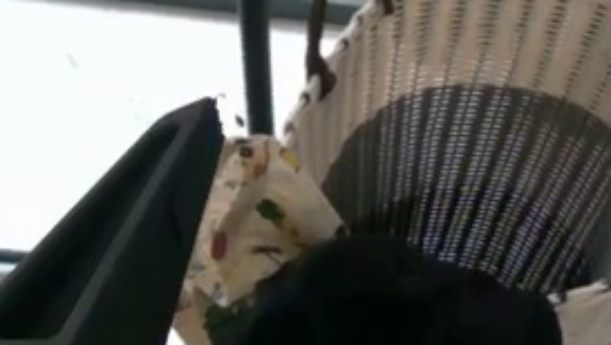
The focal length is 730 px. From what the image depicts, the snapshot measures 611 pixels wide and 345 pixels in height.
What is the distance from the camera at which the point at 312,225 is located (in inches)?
18.70

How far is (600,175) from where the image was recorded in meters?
0.821

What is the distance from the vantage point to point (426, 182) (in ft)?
3.016

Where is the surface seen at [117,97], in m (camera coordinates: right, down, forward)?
(-0.302, -0.126, 1.276)

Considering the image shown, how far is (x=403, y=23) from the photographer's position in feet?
2.411

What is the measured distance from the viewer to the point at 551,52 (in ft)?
2.641

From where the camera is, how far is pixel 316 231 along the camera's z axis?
478 millimetres

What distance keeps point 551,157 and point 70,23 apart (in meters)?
0.945

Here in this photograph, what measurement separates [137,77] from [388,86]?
65.9cm

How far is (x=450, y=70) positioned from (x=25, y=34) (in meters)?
0.884

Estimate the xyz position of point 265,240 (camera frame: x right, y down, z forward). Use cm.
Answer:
(-2.2, 4.2, 46.7)

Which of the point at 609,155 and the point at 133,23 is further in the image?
the point at 133,23

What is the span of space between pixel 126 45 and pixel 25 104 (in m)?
0.205

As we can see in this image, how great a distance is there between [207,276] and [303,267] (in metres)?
0.095

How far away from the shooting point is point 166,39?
1391 mm

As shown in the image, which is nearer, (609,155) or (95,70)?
(609,155)

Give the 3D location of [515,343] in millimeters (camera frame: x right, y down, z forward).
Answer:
(133, 108, 447)

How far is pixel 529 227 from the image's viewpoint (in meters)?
0.926

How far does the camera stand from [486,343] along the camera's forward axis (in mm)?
445

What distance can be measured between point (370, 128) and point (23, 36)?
0.843 metres

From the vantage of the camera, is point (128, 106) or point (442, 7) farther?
point (128, 106)
